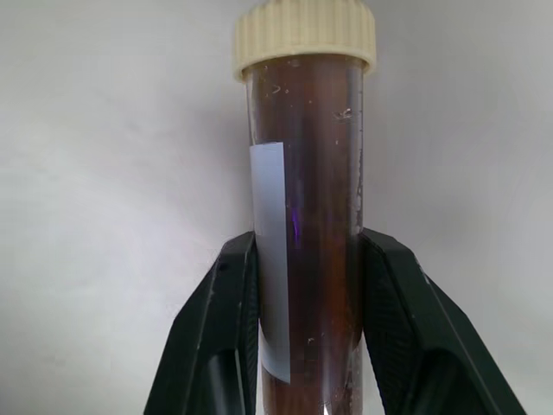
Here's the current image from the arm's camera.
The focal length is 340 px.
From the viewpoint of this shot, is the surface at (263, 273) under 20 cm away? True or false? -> true
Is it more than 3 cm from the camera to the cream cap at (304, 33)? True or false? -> true
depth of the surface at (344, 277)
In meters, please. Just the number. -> 0.078
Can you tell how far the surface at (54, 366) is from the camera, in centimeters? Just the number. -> 11.8
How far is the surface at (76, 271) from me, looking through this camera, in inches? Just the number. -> 4.6
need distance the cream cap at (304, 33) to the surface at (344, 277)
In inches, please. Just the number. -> 2.1
